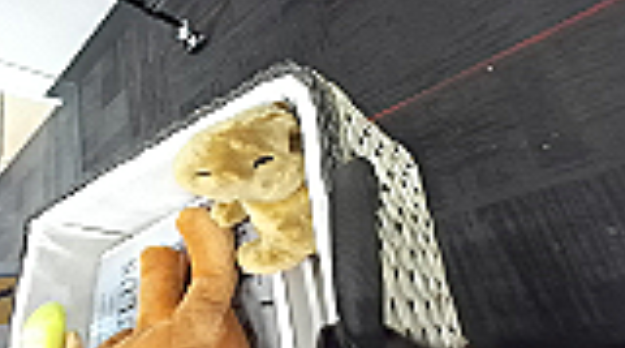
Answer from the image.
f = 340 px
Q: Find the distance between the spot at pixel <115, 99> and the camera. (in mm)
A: It's roughly 1560 mm from the lens.
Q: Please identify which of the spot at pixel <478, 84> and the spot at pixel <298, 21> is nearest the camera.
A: Closer: the spot at pixel <478, 84>
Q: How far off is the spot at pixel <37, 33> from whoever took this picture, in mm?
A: 1504 mm from the camera.
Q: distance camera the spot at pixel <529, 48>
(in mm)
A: Roughly 612 mm from the viewpoint.
